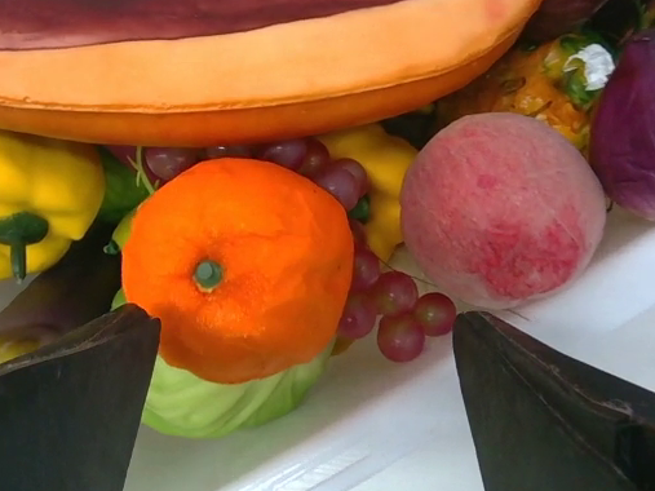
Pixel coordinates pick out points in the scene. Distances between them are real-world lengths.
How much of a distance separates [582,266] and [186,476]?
17.3cm

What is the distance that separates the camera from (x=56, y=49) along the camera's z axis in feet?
0.55

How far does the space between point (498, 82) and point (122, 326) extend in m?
0.20

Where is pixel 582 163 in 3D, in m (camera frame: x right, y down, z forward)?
(0.088, -0.028, 0.194)

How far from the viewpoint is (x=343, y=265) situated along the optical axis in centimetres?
16.9

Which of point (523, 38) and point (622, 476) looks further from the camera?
point (523, 38)

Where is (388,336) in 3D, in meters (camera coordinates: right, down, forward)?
(0.023, 0.035, 0.217)

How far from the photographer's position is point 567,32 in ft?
0.78

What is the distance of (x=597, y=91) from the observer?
0.772 feet

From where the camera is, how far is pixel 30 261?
0.22 meters

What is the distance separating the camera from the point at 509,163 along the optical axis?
18.2 centimetres

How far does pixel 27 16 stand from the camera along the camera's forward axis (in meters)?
0.17

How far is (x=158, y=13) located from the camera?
0.17 meters

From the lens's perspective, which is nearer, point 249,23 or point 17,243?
point 249,23

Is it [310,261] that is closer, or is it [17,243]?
[310,261]

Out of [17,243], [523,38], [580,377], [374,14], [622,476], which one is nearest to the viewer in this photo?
[622,476]

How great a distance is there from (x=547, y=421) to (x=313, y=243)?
8.1 cm

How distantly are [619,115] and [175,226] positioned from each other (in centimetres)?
14.5

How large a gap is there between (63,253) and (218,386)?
0.09 metres

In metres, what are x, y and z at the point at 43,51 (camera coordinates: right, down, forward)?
(-0.087, -0.059, 0.166)

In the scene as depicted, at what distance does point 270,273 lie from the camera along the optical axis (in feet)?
0.49

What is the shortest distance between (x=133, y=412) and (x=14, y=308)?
4.29 inches

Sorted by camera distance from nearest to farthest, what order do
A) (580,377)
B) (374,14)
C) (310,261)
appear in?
(580,377)
(310,261)
(374,14)
